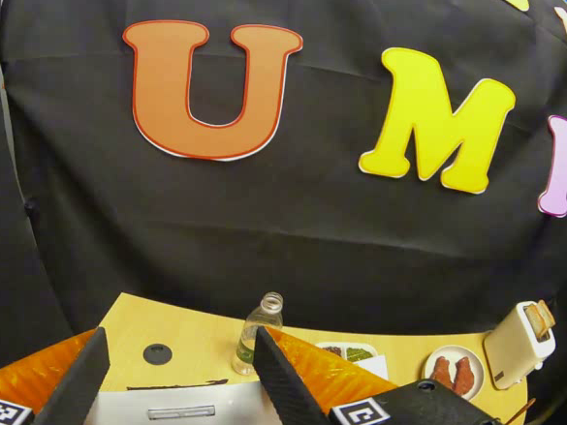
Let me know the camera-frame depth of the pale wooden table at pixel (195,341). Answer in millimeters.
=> About 508mm from the camera.
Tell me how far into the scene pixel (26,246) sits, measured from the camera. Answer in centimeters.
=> It's about 50.2cm away.
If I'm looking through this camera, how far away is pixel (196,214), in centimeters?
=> Approximately 56.7cm.
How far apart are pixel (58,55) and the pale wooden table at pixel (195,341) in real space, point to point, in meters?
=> About 0.670m apart.
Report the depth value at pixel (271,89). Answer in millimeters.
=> That's 490mm.
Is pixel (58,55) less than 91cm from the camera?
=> yep
